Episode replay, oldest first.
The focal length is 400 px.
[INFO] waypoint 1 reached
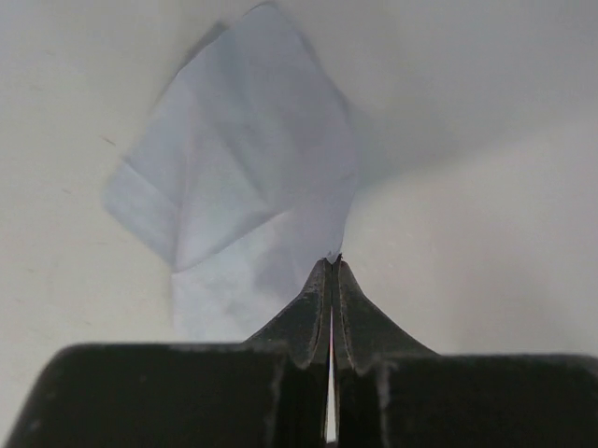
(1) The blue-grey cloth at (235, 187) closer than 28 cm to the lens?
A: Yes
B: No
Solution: A: Yes
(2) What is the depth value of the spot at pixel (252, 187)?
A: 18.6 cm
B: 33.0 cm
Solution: A: 18.6 cm
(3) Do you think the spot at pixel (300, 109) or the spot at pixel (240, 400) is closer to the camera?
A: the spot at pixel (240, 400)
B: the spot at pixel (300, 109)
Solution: A: the spot at pixel (240, 400)
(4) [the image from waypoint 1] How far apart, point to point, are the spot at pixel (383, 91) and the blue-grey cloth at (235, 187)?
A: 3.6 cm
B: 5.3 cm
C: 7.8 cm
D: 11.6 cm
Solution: C: 7.8 cm
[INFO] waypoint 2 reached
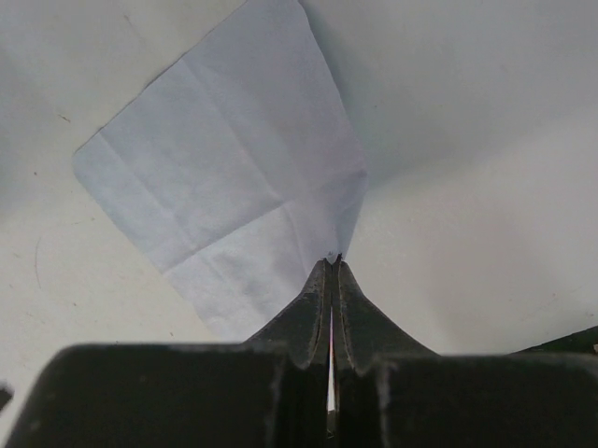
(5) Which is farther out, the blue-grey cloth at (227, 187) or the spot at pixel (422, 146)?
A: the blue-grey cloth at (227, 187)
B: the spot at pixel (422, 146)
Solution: A: the blue-grey cloth at (227, 187)
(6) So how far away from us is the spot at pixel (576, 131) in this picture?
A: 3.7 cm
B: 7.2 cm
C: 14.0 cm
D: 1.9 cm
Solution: C: 14.0 cm
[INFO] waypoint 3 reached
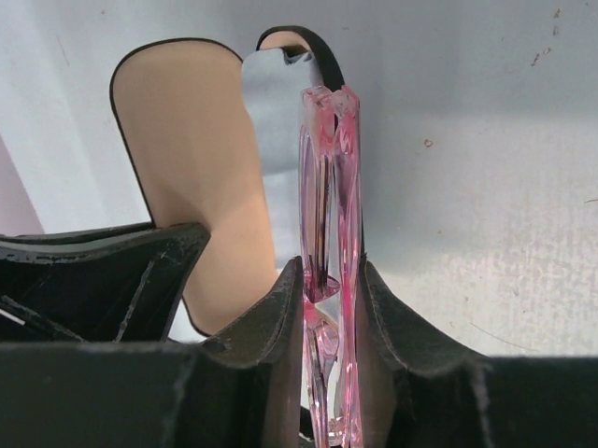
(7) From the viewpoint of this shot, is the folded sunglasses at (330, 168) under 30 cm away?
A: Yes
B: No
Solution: A: Yes
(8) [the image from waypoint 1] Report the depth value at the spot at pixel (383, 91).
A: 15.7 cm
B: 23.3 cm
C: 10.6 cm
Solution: A: 15.7 cm
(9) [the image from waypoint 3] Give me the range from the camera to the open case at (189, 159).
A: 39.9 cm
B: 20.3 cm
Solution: B: 20.3 cm
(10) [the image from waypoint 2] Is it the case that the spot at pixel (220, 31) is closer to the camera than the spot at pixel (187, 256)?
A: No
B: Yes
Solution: B: Yes
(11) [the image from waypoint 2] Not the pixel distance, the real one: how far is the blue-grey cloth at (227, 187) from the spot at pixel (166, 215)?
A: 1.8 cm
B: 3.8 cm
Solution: B: 3.8 cm
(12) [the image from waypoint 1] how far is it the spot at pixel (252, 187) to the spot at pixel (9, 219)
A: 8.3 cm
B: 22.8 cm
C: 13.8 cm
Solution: C: 13.8 cm
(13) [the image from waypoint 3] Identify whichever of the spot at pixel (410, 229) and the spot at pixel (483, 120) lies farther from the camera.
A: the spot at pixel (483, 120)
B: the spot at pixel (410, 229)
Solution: B: the spot at pixel (410, 229)
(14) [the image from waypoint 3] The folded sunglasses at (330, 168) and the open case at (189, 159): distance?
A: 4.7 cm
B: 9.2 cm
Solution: B: 9.2 cm
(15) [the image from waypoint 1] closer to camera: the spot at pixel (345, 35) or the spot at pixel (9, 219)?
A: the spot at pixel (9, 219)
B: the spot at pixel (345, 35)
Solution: B: the spot at pixel (345, 35)
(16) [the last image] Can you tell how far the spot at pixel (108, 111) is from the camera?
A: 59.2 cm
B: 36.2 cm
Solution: B: 36.2 cm
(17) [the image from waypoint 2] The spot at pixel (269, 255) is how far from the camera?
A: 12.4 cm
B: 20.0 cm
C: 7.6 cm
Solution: B: 20.0 cm
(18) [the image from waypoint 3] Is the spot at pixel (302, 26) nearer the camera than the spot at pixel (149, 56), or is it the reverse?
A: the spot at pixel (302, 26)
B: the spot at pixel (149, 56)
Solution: B: the spot at pixel (149, 56)
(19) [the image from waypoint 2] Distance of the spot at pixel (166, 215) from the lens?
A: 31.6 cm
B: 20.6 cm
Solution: B: 20.6 cm
